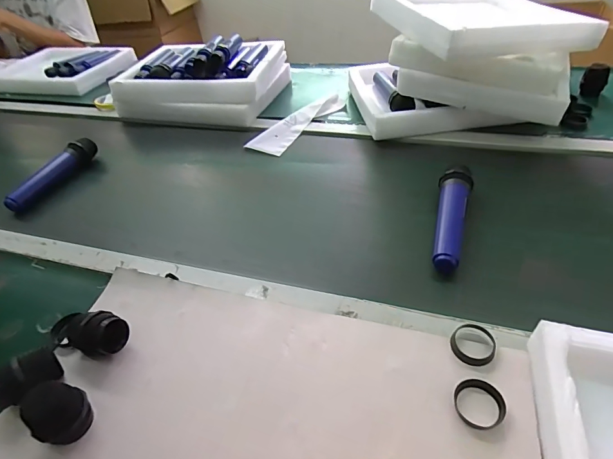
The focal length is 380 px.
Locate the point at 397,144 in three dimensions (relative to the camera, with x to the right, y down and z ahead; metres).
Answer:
(0.179, -0.168, 0.743)

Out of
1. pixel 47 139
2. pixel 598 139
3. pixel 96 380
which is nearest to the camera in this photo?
pixel 96 380

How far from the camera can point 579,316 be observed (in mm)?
519

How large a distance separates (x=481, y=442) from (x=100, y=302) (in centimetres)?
46.5

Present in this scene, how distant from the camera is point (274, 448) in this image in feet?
1.123

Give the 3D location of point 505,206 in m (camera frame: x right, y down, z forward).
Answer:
(0.321, -0.038, 0.608)

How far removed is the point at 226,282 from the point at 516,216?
1.485 feet

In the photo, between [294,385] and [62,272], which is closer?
[294,385]

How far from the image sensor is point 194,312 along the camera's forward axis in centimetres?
46.8

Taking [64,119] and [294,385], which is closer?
[294,385]

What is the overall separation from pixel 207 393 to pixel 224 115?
0.658 metres

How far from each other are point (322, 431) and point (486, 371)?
173mm

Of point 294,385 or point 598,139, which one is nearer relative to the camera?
point 294,385

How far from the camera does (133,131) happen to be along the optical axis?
0.936m

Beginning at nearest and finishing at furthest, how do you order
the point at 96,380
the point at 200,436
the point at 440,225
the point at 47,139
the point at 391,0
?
the point at 200,436 → the point at 96,380 → the point at 440,225 → the point at 391,0 → the point at 47,139

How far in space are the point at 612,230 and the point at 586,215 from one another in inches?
1.58

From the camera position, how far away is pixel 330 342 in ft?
1.371

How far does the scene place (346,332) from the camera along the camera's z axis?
0.425 m

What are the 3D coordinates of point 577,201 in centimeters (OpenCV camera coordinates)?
(41.3, -4.3, 57.4)

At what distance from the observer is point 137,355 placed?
0.427m

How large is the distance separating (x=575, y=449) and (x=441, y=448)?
102 mm

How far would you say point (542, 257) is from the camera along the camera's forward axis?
0.558 m

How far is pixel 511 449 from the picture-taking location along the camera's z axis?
324mm
